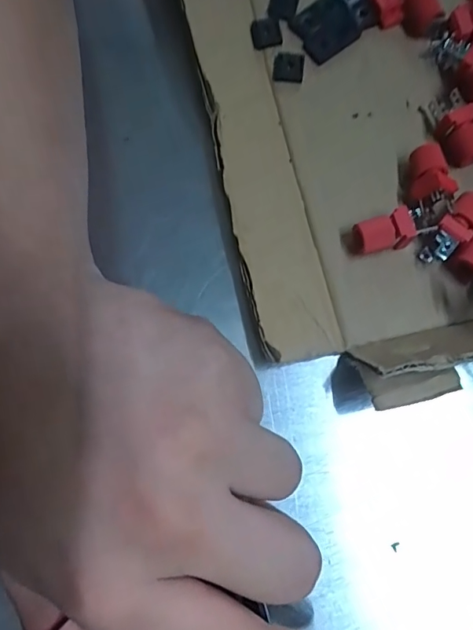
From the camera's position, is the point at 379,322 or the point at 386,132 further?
the point at 386,132

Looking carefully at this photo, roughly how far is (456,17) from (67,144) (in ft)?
0.611

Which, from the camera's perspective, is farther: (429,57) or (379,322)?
(429,57)

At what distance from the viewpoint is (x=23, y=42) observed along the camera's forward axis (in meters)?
0.100

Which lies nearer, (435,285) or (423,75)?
(435,285)

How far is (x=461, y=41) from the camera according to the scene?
211 mm

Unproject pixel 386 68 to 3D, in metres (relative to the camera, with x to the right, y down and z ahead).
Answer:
(0.073, -0.119, 0.220)

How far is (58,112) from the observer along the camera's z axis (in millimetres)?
155

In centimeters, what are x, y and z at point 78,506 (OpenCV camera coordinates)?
(-3.8, 4.6, 10.9)

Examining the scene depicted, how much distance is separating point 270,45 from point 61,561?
8.95 inches

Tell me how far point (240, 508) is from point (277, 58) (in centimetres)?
20.0

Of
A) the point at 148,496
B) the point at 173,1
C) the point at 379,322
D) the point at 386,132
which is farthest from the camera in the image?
the point at 173,1

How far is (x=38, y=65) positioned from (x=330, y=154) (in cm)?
13.4

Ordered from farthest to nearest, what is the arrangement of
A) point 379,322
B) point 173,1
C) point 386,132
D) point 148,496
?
point 173,1, point 386,132, point 379,322, point 148,496

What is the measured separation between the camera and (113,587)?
0.107m

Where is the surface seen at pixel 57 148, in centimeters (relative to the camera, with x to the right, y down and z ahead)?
(-7.3, -6.8, 18.5)

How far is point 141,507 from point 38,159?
0.158 metres

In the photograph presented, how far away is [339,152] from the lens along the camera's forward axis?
0.690ft

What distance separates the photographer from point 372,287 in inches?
7.74

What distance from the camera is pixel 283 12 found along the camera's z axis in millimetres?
220

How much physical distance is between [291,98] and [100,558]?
203mm

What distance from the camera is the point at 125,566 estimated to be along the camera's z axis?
10.6cm

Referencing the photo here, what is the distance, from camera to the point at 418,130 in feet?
0.697
